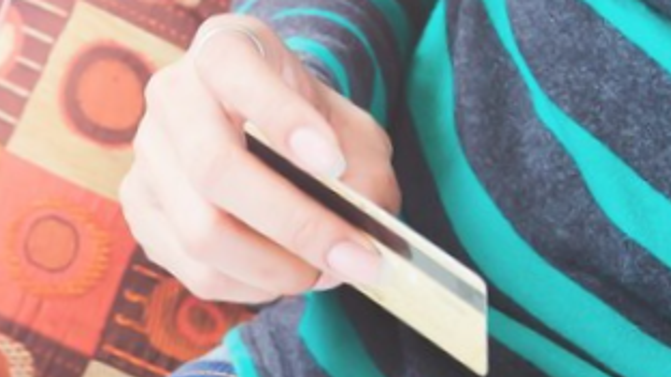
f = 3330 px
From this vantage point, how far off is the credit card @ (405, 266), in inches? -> 33.0 in.
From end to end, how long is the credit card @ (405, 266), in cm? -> 8.1 cm.
